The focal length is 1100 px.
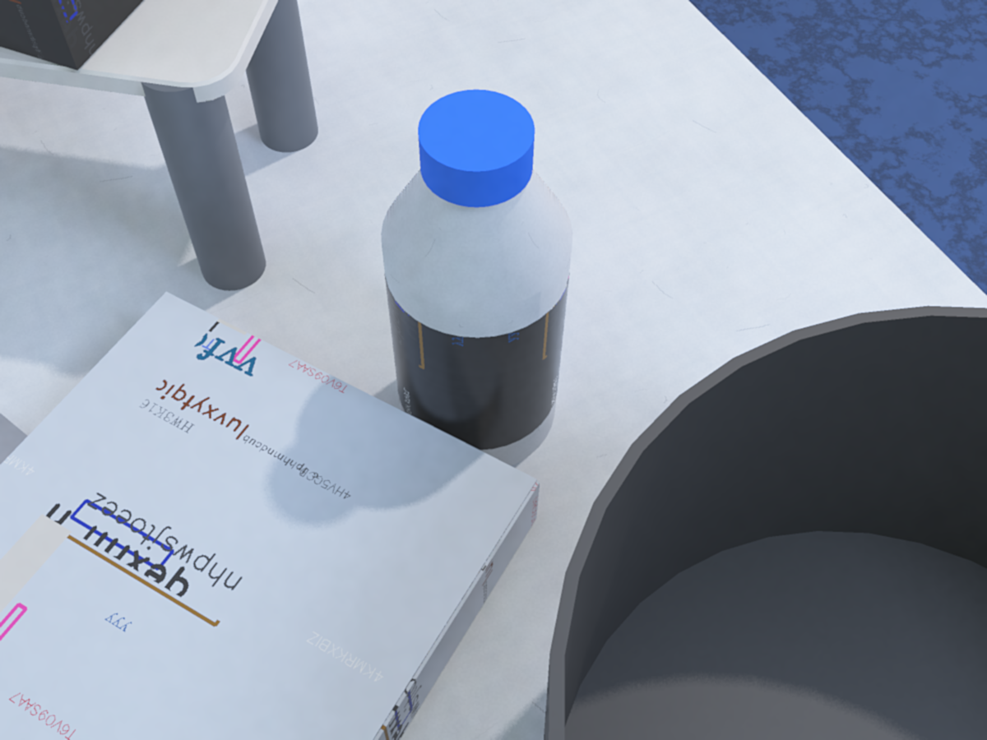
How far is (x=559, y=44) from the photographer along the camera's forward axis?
0.50m

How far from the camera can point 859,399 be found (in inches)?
11.47

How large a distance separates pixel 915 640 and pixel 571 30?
307mm

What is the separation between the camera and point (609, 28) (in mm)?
505

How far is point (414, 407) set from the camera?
0.35m

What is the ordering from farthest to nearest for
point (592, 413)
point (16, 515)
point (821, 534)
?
point (592, 413)
point (821, 534)
point (16, 515)

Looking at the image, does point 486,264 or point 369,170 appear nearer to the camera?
point 486,264

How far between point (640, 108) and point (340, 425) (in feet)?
0.70

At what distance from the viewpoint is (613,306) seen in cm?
41.3

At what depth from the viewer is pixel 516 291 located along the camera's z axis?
0.30m

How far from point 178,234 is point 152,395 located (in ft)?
0.32

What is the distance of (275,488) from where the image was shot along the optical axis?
0.34 metres

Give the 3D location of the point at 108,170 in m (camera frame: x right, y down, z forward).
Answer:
(-0.158, -0.082, 0.450)

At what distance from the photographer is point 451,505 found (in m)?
0.33

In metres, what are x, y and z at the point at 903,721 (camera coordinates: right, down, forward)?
(0.120, 0.103, 0.320)

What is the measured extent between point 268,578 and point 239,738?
0.05 metres

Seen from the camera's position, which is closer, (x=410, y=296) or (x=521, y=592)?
(x=410, y=296)

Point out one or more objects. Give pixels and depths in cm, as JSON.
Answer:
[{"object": "bottle", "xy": [478, 278], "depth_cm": 29.3}]
